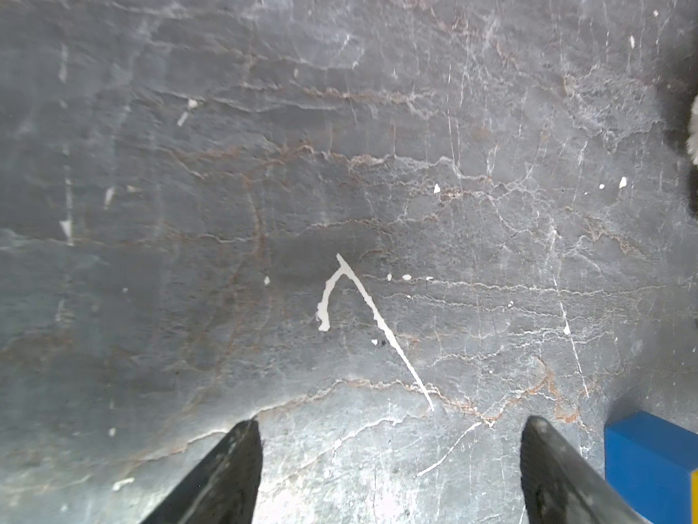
What is the two-direction offset between the gripper axis and the blue brick @ <651, 469>?
right by 11.9cm, down by 7.7cm
Tell me the along-axis distance from the gripper's tips to the blue brick @ <651, 469>.
approx. 4.3cm
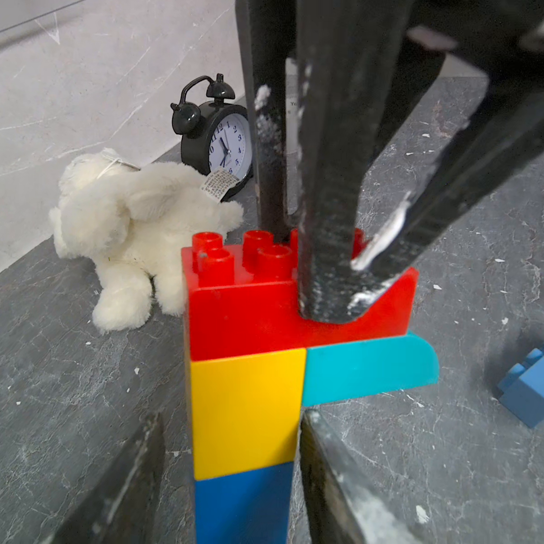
What is the two-direction offset between the gripper axis and the alarm clock?
left by 1.6cm, up by 4.6cm
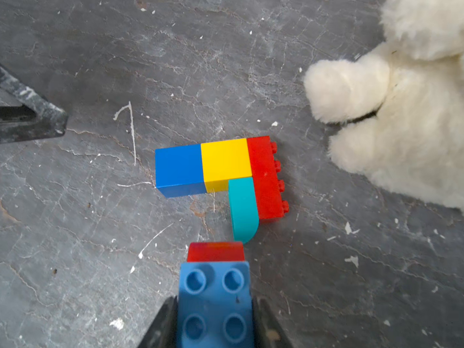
What is the two-direction offset between the gripper axis and the plush toy @ <424, 123>?
right by 13.1cm, up by 5.8cm
